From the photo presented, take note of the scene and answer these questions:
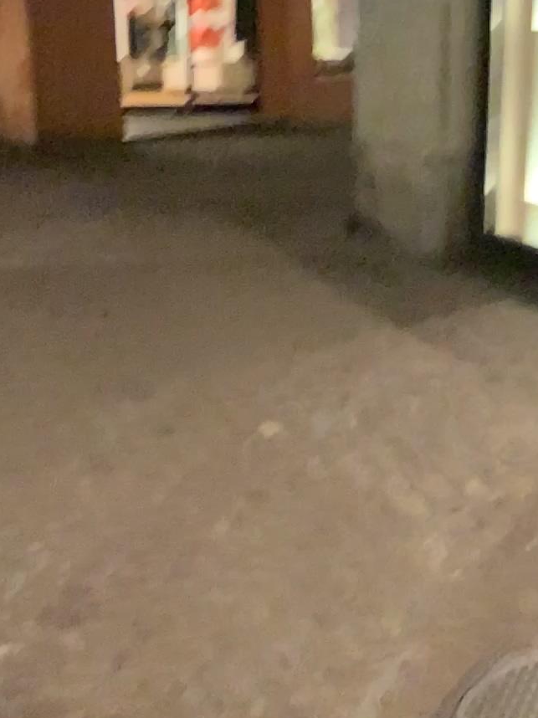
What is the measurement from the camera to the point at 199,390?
13.5 ft

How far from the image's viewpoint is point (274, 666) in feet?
8.47

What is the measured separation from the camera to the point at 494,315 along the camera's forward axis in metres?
4.93

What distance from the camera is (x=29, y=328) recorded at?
475 centimetres

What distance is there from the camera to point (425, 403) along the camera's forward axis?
13.1 feet

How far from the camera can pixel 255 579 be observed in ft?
9.60

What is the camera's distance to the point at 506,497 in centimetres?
334

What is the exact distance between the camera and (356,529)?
10.4 feet

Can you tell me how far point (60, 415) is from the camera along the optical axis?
154 inches
